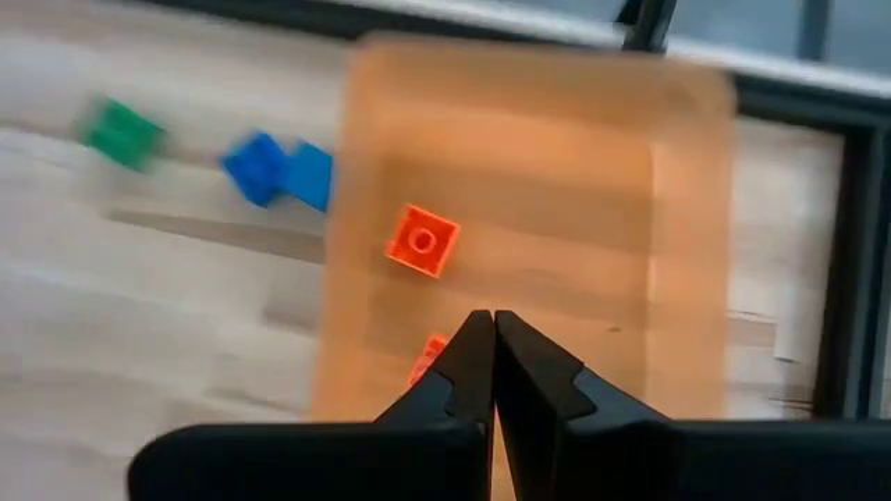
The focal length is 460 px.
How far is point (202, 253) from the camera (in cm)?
27.6
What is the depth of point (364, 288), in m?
0.273
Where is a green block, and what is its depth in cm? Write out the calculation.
Position in the image: (121, 134)
Endpoints: (110, 158), (137, 113)
Apparent size = sqrt((137 - 110)^2 + (158 - 113)^2) = 52 px
Actual size: about 3.1 cm
Distance = focal length * actual size / apparent size = 460 * 3.1 / 52 = 27.4 cm
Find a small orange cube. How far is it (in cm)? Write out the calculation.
Position in the image: (422, 242)
Endpoints: (397, 229), (449, 252)
Apparent size = sqrt((449 - 397)^2 + (252 - 229)^2) = 57 px
Actual size: about 3.2 cm
Distance = focal length * actual size / apparent size = 460 * 3.2 / 57 = 25.8 cm
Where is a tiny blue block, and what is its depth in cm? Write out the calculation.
Position in the image: (255, 164)
Endpoints: (240, 144), (276, 189)
Apparent size = sqrt((276 - 240)^2 + (189 - 144)^2) = 58 px
Actual size: about 3.4 cm
Distance = focal length * actual size / apparent size = 460 * 3.4 / 58 = 27.0 cm
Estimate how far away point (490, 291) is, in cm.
27.2
